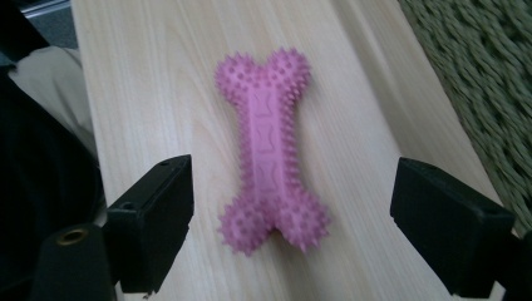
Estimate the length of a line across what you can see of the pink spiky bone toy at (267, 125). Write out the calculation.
Real size ≈ 9.3 cm
Opposite edges: (263, 65), (274, 227)
Size in the image = sqrt((274 - 263)^2 + (227 - 65)^2) = 162 px
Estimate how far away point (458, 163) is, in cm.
16.5
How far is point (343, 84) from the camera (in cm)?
18.4
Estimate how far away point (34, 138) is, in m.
0.260
